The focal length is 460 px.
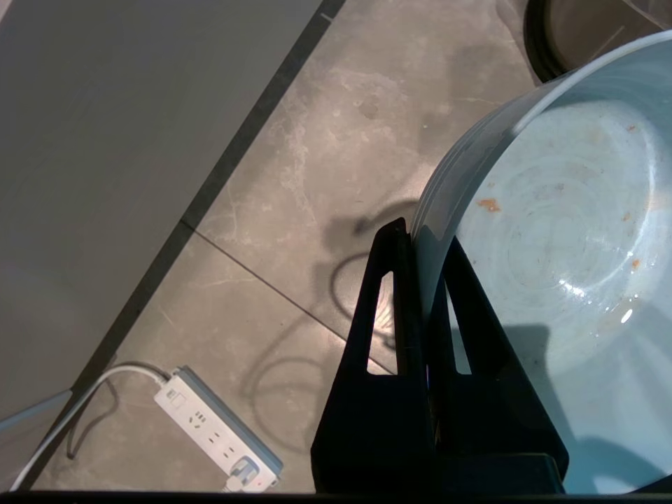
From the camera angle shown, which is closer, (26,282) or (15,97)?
(15,97)

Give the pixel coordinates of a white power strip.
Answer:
(216, 430)

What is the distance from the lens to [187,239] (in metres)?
0.673

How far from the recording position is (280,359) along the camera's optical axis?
0.660m

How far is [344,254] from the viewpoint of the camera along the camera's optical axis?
65.1 centimetres

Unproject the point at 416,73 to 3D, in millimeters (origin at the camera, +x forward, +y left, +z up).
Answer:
(623, -111, 243)

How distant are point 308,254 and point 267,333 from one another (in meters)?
0.127

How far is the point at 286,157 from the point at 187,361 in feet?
1.062

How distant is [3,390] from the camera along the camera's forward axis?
1.561ft

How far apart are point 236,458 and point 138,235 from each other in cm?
34.5

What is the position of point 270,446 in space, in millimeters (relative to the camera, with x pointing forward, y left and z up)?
(662, 93, -279)

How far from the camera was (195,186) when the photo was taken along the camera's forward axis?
21.66 inches

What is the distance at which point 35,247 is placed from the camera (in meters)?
0.387

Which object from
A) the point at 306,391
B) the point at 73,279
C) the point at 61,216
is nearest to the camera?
the point at 61,216

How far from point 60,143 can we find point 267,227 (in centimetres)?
33.5

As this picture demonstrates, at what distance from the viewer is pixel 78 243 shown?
431 millimetres

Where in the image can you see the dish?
(599, 245)

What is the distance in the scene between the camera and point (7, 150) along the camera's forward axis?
31.2cm

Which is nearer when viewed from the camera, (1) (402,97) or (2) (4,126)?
(2) (4,126)
